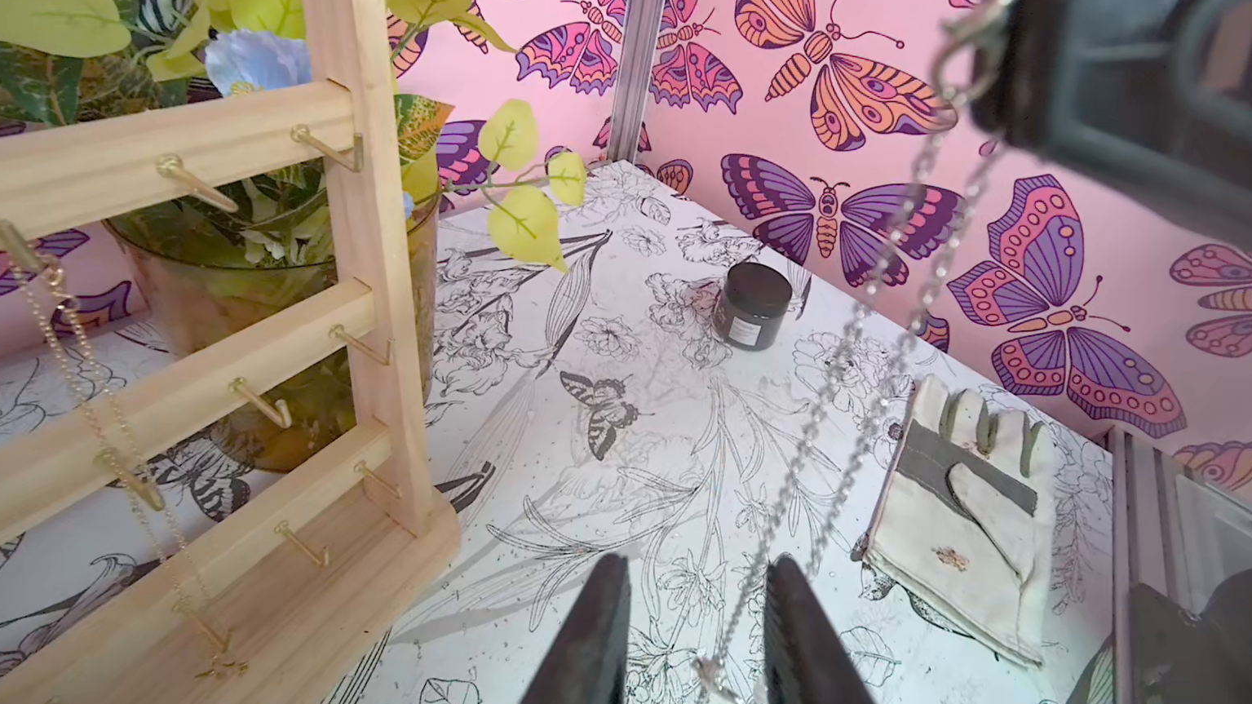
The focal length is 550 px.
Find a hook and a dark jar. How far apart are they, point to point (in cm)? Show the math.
Hook: pixel (169, 164), depth: about 16.5 cm
Dark jar: pixel (756, 293), depth: about 55.7 cm
Offset across the image: about 22.1 cm
Depth offset = 55.7 - 16.5 = 39.2 cm
Straight-line distance = sqrt(offset across the image^2 + depth offset^2) = sqrt(22.1^2 + 39.2^2) = 45.0 cm
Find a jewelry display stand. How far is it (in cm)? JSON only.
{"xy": [376, 527], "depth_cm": 34.0}
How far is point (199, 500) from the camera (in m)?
0.338
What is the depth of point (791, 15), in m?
0.672
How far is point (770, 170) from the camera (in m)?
0.763
